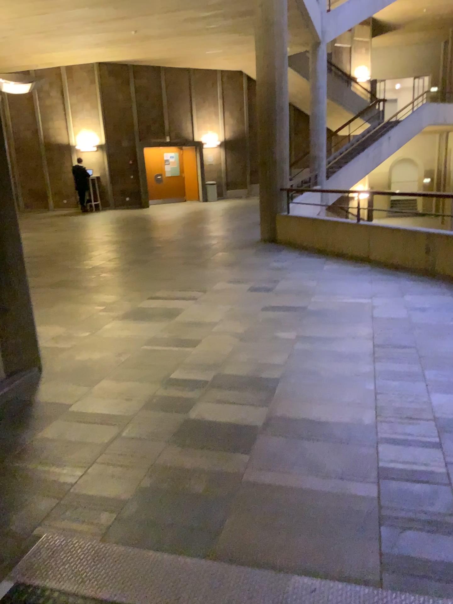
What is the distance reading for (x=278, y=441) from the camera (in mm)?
2605

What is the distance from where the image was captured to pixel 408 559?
1803 millimetres

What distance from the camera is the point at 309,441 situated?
2592mm

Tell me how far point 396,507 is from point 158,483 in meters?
1.04

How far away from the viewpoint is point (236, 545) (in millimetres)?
1908

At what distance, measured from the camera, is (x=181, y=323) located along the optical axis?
459cm

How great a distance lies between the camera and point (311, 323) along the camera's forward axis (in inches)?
174

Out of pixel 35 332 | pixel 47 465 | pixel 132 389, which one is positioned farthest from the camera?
pixel 35 332

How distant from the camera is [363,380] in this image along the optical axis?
10.8 ft

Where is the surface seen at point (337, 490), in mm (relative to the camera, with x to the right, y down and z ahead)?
(492, 859, 2199)

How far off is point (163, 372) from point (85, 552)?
5.56 feet

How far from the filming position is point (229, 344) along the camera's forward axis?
402 cm

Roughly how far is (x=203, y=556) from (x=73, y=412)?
144cm

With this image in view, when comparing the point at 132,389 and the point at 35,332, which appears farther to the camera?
the point at 35,332

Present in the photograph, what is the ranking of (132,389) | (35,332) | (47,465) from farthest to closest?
(35,332) → (132,389) → (47,465)

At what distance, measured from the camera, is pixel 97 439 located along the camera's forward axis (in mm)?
2691

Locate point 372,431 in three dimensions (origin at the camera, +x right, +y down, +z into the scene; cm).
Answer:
(78, 73, 266)

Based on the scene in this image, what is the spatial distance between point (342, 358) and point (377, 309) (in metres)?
1.25

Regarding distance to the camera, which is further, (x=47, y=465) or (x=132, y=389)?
(x=132, y=389)

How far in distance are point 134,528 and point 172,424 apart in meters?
0.83

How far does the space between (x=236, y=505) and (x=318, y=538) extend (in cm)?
38

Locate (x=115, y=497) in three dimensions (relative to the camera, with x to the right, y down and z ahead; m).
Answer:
(-0.48, 0.89, 2.20)
